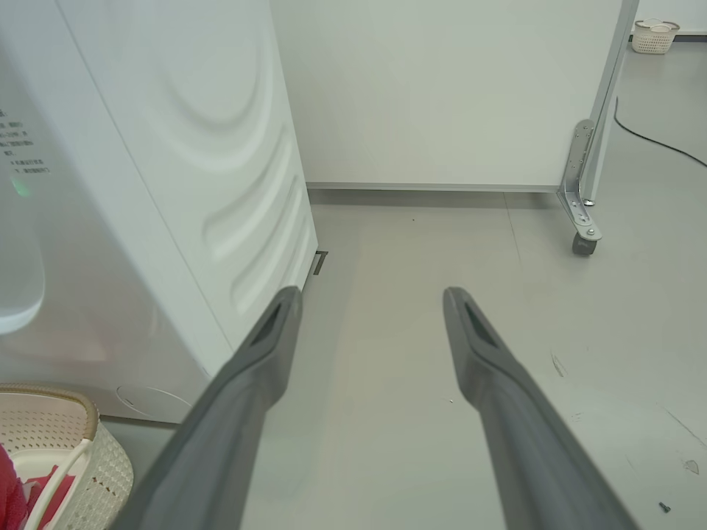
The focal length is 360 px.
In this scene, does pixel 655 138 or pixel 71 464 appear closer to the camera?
pixel 71 464

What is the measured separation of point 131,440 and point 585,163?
1.08 m

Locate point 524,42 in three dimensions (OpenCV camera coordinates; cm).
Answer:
(33.0, -43.4, 72.5)

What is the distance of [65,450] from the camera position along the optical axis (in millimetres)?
528

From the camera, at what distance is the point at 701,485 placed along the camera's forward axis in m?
0.45

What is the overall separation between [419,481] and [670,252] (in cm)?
78.4

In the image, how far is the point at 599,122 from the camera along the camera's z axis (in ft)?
2.62

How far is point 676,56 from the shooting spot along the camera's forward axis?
6.608 feet

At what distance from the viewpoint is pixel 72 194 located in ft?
0.88

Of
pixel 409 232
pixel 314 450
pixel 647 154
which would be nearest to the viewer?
pixel 314 450

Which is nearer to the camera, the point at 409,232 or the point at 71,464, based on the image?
the point at 71,464

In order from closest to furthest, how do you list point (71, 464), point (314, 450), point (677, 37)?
point (71, 464) < point (314, 450) < point (677, 37)

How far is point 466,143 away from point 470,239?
22.3 centimetres

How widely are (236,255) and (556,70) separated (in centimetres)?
72.9

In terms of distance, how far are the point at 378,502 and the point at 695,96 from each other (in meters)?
2.08

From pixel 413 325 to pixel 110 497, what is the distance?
1.760 feet

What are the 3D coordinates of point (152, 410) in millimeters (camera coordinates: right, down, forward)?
(-299, 214, 514)

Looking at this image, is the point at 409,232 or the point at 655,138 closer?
the point at 409,232

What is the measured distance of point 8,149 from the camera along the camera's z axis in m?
0.25

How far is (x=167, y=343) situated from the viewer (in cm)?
38.7

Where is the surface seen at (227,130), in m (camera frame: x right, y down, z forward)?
(-0.159, -0.166, 0.460)

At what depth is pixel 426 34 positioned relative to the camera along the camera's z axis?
0.74 metres

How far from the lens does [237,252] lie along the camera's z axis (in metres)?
0.49
